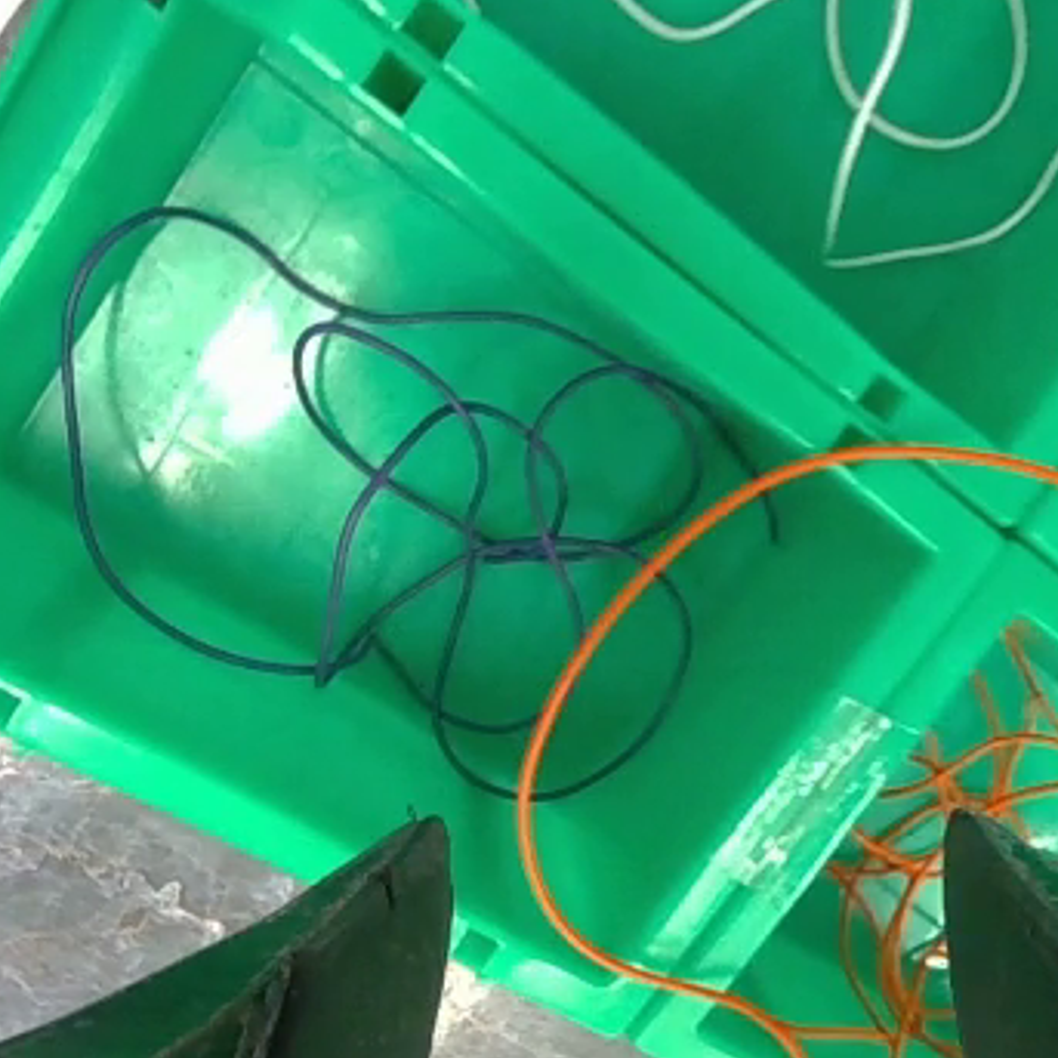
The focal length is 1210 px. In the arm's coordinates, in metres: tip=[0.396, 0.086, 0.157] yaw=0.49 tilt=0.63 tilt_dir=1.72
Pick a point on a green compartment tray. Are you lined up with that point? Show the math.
Green compartment tray: pixel (220, 84)
Spot straight below the gripper: (556, 614)
Error right in the picture ~ -0.060 m
Error up in the picture ~ 0.107 m
Picture right, in the arm's axes = (cos(yaw), sin(yaw)) = (cos(0.49), sin(0.49)) = (0.882, 0.471)
Picture up, in the arm's axes = (-sin(yaw), cos(yaw)) = (-0.471, 0.882)
Move = error right * picture right + error up * picture up = -0.060 * (0.882, 0.471) + 0.107 * (-0.471, 0.882) = (-0.103, 0.066) m
New position = tip + move = (0.396, 0.086) + (-0.103, 0.066) = (0.293, 0.152) m
Distance to move = sqrt((-0.103)**2 + 0.066**2) = 0.122 m
Lined up (within 0.02 m)? 0.122 >= 0.02, so no
